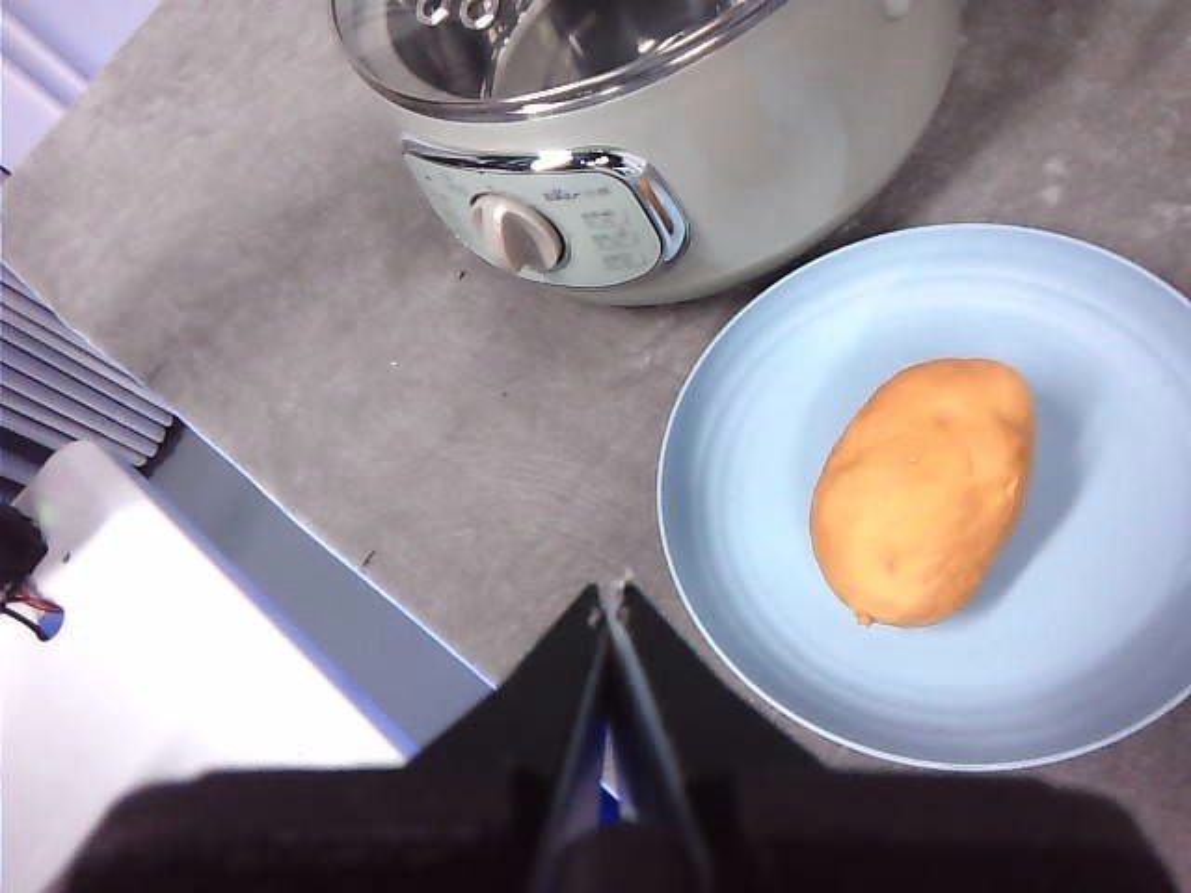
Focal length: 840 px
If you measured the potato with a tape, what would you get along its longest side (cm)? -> 9.4 centimeters
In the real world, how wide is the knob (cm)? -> 3.8 centimeters
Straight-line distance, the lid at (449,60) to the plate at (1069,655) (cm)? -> 32.9 centimeters
